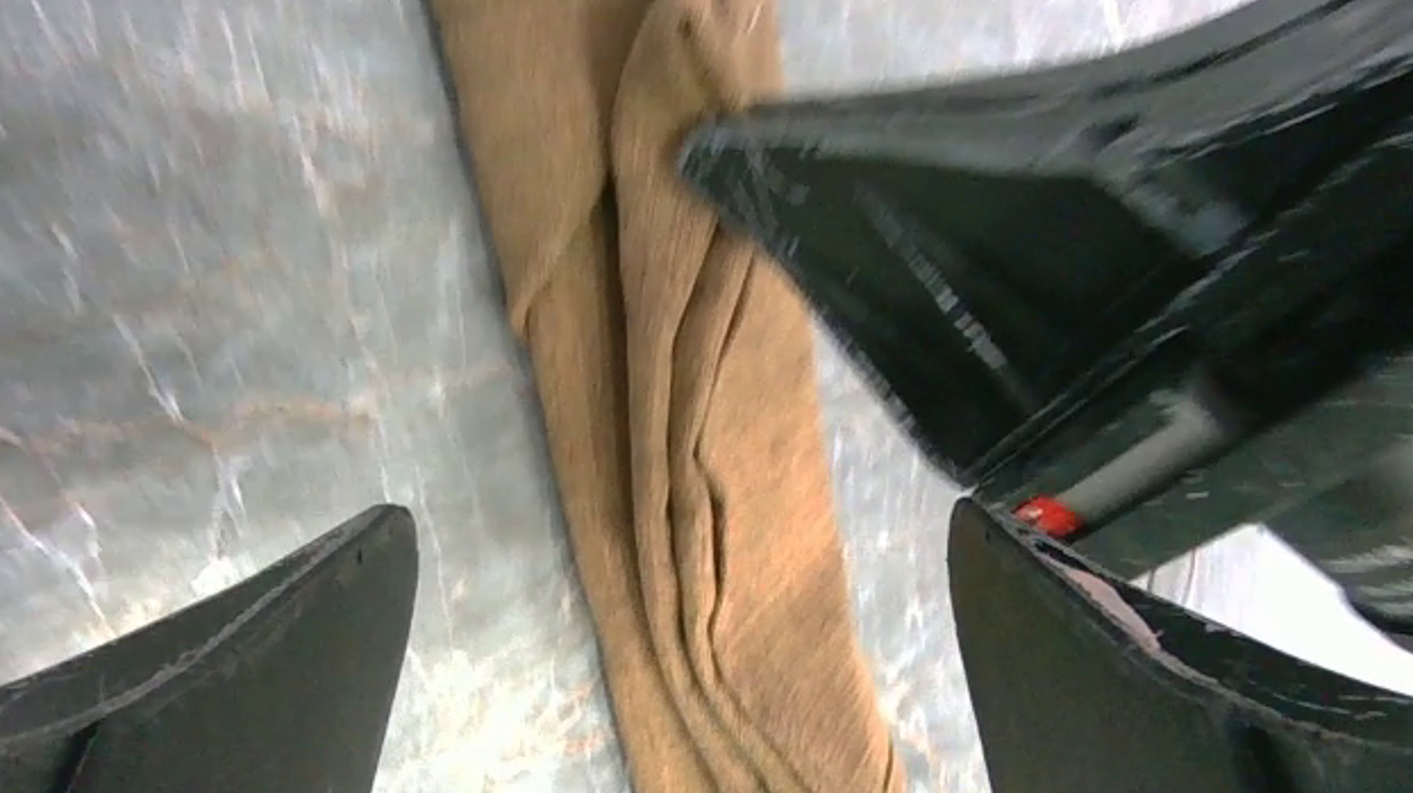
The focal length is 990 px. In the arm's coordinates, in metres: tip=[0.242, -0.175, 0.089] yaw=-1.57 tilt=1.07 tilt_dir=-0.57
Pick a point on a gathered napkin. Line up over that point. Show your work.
Gathered napkin: pixel (612, 39)
Going straight down, the gripper lands at: (415, 483)
Error right in the image ≈ 0.027 m
Error up in the image ≈ 0.090 m
Image right, in the arm's axes = (cos(yaw), sin(yaw)) = (cos(-1.57), sin(-1.57)) = (0.001, -1.000)
Image up, in the arm's axes = (-sin(yaw), cos(yaw)) = (1.000, 0.001)
Move = error right × image right + error up × image up = 0.027 × (0.001, -1.000) + 0.090 × (1.000, 0.001) = (0.090, -0.027) m
Goal = tip + move = (0.242, -0.175) + (0.090, -0.027) = (0.332, -0.202) m
Distance to move = √(0.090² + (-0.027)²) = 0.094 m
Already lined up (within 0.02 m)? 0.094 ≥ 0.02, so no
